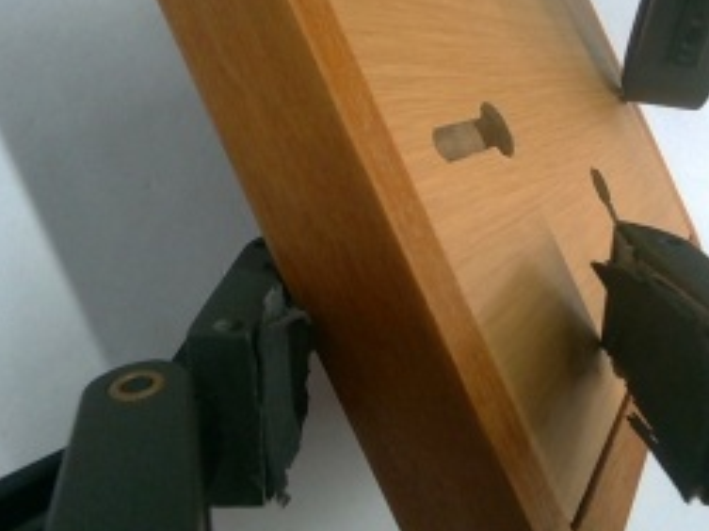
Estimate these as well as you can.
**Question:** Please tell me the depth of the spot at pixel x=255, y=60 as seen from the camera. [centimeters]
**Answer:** 6.7 cm

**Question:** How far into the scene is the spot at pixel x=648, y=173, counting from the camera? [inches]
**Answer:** 6.9 in

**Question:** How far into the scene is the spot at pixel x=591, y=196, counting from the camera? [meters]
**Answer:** 0.123 m

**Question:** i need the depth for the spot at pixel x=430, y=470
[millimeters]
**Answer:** 71 mm

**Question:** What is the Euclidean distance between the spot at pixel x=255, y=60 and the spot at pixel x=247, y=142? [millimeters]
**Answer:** 9 mm

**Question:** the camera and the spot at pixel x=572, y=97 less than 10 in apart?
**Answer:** Yes

